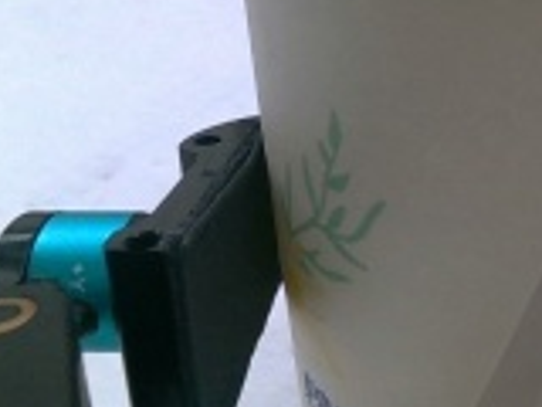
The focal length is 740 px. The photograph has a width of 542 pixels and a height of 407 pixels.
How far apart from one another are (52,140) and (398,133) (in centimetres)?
27.9

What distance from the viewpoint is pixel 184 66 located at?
0.378 metres

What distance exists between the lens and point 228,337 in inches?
3.42

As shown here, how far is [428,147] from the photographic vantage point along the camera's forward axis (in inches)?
2.67

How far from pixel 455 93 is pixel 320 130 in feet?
0.055

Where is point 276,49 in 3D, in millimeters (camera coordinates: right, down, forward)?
(1, -16, 77)

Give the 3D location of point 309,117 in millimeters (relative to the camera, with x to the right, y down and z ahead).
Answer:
(4, -9, 76)

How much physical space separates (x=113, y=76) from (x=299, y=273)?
0.980 feet

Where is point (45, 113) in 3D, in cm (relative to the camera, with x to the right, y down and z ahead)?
(-9.6, -4.0, 34.6)

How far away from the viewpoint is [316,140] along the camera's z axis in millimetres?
77

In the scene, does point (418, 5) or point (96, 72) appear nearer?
point (418, 5)

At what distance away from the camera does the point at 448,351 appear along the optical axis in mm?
78

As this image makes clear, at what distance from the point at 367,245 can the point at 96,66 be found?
32.4cm

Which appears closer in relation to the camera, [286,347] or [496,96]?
[496,96]

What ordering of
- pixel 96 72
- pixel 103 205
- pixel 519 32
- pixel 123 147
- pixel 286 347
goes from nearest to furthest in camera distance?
pixel 519 32 → pixel 286 347 → pixel 103 205 → pixel 123 147 → pixel 96 72

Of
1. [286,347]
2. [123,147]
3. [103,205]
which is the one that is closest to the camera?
[286,347]

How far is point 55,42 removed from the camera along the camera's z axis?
404 millimetres

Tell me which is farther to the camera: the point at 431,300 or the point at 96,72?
the point at 96,72

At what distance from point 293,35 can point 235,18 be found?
0.363 metres

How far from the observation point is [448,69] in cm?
6.3

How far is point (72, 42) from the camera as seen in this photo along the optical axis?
40.3 cm

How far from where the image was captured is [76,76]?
374mm
